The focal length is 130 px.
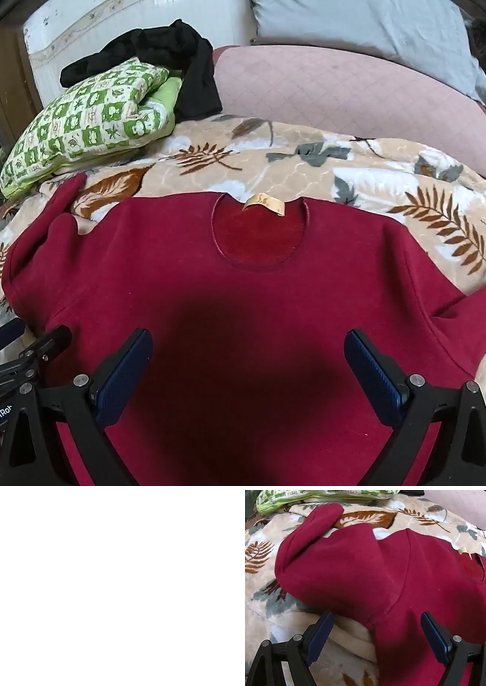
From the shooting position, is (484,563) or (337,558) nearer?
(337,558)

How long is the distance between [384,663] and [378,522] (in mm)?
273

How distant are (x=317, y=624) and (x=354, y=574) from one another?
0.226 ft

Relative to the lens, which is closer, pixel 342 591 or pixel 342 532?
pixel 342 591

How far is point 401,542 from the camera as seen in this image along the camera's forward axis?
0.192 m

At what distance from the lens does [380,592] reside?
13.4 centimetres

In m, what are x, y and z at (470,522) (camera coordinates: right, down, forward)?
(0.386, -0.240, 0.295)

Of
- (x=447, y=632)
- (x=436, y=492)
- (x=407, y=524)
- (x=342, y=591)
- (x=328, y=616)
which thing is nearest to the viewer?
(x=447, y=632)

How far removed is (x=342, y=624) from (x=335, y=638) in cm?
1.9

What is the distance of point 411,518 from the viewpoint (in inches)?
10.19

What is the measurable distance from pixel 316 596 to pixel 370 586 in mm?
62

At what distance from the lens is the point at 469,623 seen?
12.9 centimetres

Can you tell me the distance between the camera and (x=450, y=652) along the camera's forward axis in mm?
60

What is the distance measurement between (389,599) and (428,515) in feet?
1.205

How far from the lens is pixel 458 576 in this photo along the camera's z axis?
0.568ft

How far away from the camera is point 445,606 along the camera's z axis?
0.144 metres

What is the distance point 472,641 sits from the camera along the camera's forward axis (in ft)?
0.374

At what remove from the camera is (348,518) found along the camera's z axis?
251mm

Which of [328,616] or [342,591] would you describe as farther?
[342,591]

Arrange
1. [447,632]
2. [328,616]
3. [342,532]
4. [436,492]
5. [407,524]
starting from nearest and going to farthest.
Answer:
[447,632] → [328,616] → [342,532] → [407,524] → [436,492]

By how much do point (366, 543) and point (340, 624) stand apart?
104 mm

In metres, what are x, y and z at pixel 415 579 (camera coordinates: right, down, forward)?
(0.068, -0.012, 0.163)

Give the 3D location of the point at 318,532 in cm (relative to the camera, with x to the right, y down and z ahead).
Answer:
(-8.7, -10.0, 20.3)
